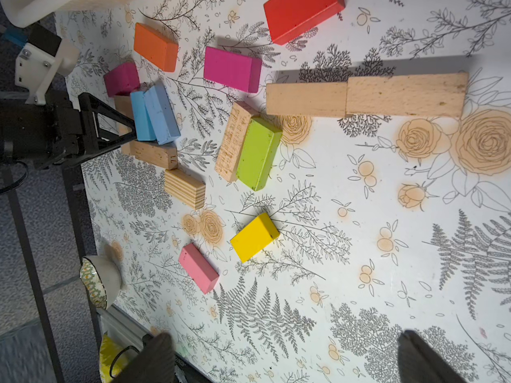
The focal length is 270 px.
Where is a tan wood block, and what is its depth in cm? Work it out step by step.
Pixel: (242, 113)
Endpoints: (222, 176), (247, 104)
Span in pixels = √((247 − 222)² + (176 − 104)²) = 76 px
Physical span ≈ 7.7 cm
Depth = focal length × physical span ÷ span in pixels = 270 × 7.7 ÷ 76 = 27.4 cm
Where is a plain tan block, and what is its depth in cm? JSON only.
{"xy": [402, 94], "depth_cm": 18.5}
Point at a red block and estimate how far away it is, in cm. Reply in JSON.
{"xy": [310, 1], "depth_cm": 20.4}
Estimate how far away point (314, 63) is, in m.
0.228
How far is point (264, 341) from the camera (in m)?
0.340
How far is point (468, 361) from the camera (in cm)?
21.3
